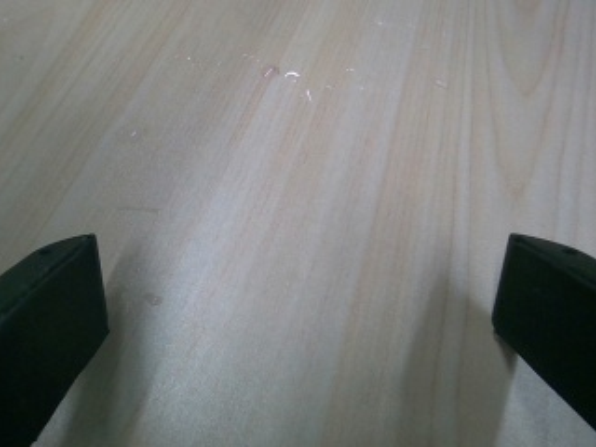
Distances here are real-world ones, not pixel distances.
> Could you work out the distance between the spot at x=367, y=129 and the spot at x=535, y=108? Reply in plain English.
The segment joining the spot at x=367, y=129 and the spot at x=535, y=108 has a length of 2.2 inches.
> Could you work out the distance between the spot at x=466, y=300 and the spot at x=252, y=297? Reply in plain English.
The segment joining the spot at x=466, y=300 and the spot at x=252, y=297 has a length of 2.1 inches.
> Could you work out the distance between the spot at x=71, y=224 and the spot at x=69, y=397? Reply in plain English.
The segment joining the spot at x=71, y=224 and the spot at x=69, y=397 has a length of 1.7 inches.
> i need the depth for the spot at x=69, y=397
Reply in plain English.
From the lens, the spot at x=69, y=397 is about 3.3 inches away.
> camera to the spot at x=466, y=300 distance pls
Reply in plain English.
From the look of it, the spot at x=466, y=300 is 4.1 inches from the camera.
